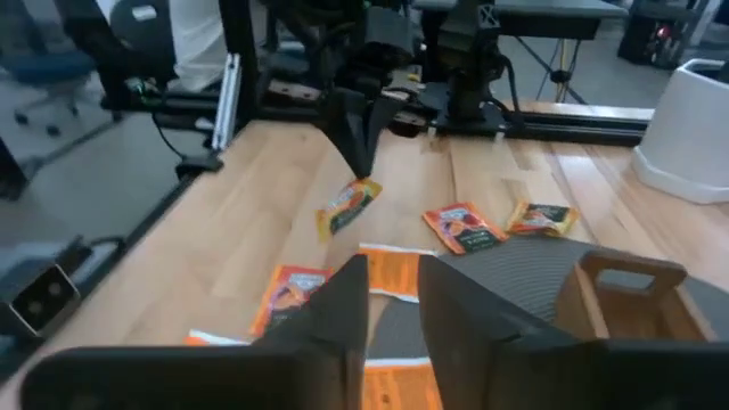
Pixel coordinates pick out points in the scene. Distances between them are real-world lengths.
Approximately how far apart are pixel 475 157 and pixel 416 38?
0.26 m

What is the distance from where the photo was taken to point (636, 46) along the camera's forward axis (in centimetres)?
397.4

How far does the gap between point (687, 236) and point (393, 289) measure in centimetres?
34.0

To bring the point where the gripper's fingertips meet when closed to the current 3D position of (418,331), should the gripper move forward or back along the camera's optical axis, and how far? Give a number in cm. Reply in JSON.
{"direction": "forward", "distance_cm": 18.7}

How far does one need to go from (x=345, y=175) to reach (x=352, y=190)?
0.584ft

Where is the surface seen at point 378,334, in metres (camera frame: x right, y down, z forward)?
(0.014, 0.101, 0.294)

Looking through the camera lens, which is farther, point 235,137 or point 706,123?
point 235,137

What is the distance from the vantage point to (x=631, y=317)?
29.4cm

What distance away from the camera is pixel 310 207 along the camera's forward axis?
0.43 meters

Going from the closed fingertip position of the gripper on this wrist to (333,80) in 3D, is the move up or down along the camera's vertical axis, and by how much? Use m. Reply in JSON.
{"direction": "up", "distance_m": 0.133}

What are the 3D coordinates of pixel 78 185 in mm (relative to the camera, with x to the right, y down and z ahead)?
(-1507, -118, 1944)

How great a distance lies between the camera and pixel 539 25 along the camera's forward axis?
2.672 feet

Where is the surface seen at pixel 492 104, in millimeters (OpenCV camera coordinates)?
(223, -176, 627)

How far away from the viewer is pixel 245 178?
0.48m

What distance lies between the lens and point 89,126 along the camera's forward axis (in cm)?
253.3

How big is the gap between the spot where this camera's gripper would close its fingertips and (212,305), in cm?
25.5

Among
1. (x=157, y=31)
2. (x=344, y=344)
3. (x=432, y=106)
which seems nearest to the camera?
(x=344, y=344)

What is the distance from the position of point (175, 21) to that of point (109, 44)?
0.63 metres

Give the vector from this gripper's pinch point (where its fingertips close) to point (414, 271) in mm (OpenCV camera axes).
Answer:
(38, 41, 235)

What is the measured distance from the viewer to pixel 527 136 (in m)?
0.59

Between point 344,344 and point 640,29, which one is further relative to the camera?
point 640,29

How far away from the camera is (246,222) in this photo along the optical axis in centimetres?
40.7

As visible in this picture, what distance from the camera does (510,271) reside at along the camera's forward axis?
351mm

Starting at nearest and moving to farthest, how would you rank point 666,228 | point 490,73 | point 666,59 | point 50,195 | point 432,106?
point 432,106, point 666,228, point 490,73, point 50,195, point 666,59

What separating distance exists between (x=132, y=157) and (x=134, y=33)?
111.1 centimetres

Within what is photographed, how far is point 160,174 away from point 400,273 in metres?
2.04

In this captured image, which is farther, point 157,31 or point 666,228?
point 157,31
